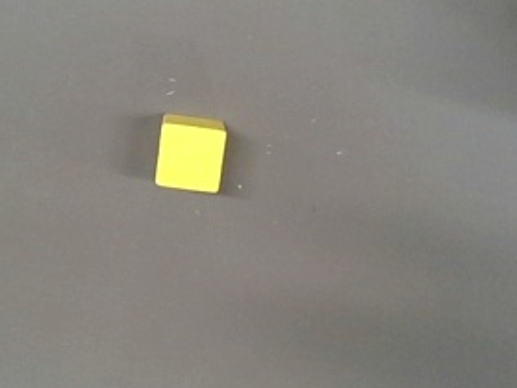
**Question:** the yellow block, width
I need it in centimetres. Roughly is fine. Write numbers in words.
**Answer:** Five centimetres

